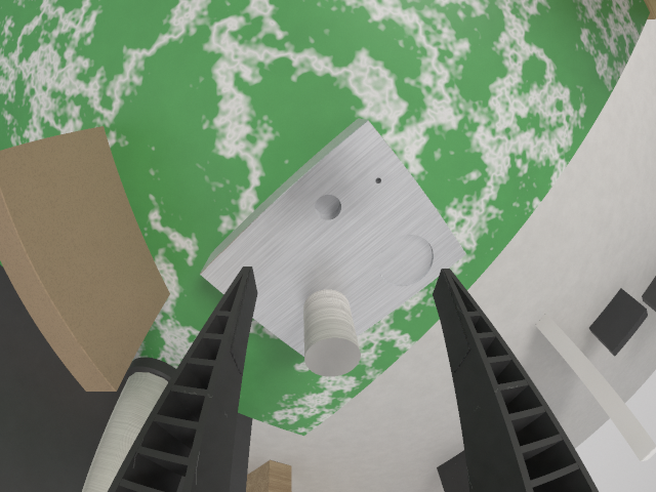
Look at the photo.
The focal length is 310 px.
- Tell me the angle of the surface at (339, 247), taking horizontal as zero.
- 0 deg
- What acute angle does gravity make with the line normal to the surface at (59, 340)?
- 0 deg
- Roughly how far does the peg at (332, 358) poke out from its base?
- 2.4 inches
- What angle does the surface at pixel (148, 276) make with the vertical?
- 0 deg
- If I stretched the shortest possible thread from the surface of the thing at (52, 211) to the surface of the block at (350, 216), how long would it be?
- 2.5 inches
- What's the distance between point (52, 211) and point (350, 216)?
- 8.5 inches
